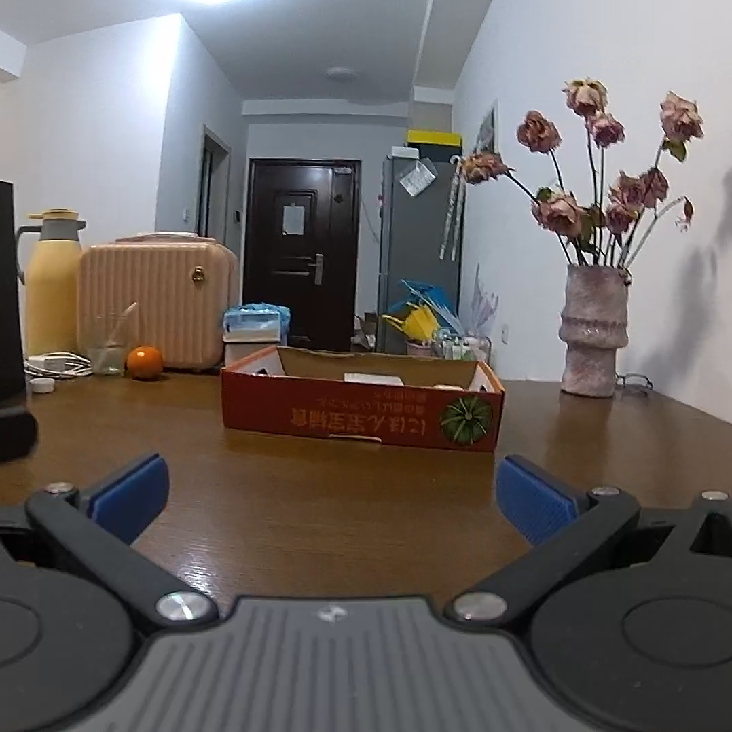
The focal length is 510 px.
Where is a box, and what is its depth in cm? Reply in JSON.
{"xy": [282, 390], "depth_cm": 56.1}
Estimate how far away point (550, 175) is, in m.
1.586
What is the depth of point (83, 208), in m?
2.915
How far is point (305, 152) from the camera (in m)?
4.894
